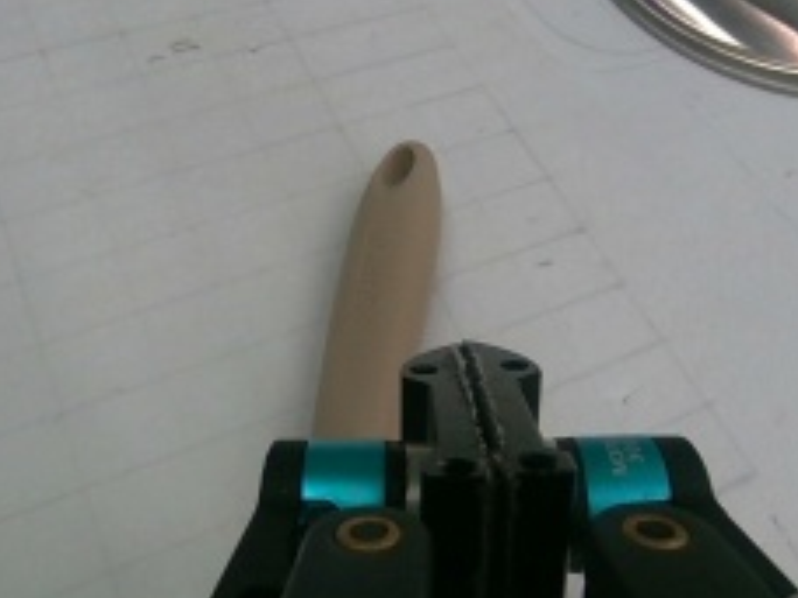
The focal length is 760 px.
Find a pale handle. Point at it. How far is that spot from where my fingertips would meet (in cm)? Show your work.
Where the fingertips would meet: pixel (444, 428), depth: about 11.2 cm
Pale handle: pixel (383, 299), depth: about 18.2 cm
Forward = object depth - fingertip depth = 18.2 - 11.2 = 7.0 cm
Right of the fingertips: about -0.9 cm
Down from the fingertips: about -2.7 cm
Straight-line distance = sqrt(forward^2 + right^2 + down^2) = sqrt(7.0^2 + (-0.9)^2 + (-2.7)^2) = 7.6 cm
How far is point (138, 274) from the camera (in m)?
0.192
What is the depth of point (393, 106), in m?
0.226
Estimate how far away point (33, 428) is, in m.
0.171
